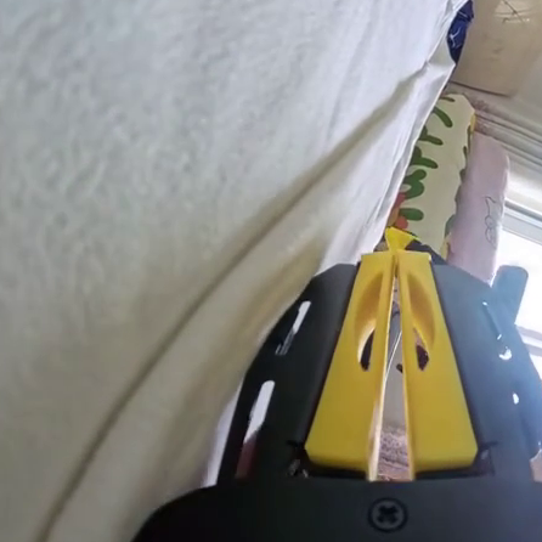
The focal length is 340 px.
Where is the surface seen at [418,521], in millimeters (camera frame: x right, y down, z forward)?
(20, 41, 43)

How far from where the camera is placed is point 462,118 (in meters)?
0.978

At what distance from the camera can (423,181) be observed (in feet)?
2.939

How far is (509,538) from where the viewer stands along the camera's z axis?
3.5 centimetres

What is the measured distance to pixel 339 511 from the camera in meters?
0.049

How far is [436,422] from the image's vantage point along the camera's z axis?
0.204ft

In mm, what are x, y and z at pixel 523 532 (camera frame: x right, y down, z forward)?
(34, 43, 34)

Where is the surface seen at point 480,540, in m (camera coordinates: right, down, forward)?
(0.028, 0.043, 0.037)

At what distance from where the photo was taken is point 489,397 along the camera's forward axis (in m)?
0.060

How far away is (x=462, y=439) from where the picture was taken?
5.7 centimetres

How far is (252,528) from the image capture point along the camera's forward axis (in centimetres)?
5.0

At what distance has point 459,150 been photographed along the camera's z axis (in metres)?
0.935
